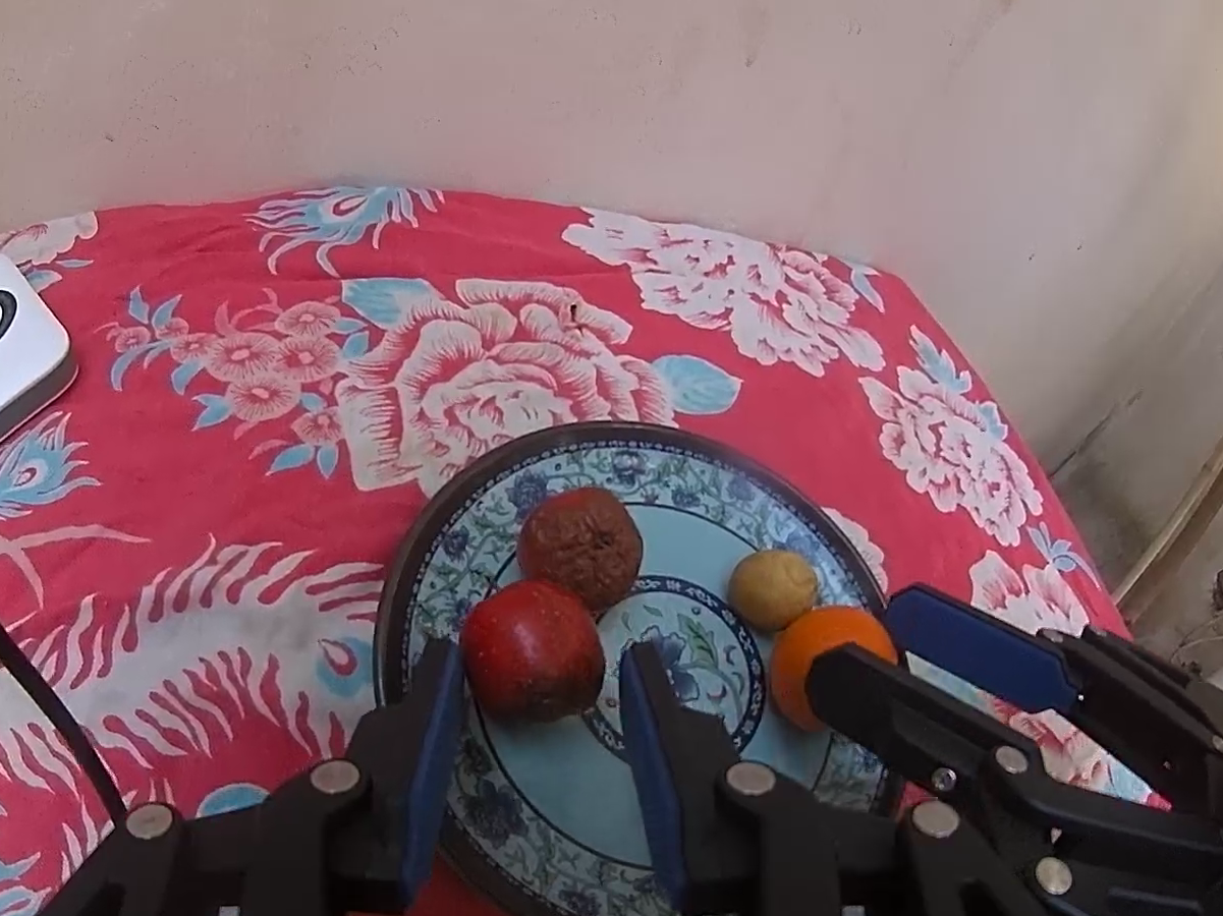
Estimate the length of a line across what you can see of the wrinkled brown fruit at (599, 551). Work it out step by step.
True span ~ 2.9 cm
Edges: (530, 514), (639, 573)
Span in the image = sqrt((639 - 530)**2 + (573 - 514)**2) = 124 px
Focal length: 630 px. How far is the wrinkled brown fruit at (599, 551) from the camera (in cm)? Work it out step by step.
Distance = focal length * true span / span in the image = 630 * 2.9 / 124 = 14.7 cm
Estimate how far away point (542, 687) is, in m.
0.12
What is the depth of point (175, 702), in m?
0.12
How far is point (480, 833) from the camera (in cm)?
11.6
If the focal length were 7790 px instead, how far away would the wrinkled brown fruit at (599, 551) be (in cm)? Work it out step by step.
Distance = focal length * true span / span in the image = 7790 * 2.9 / 124 = 182.2 cm
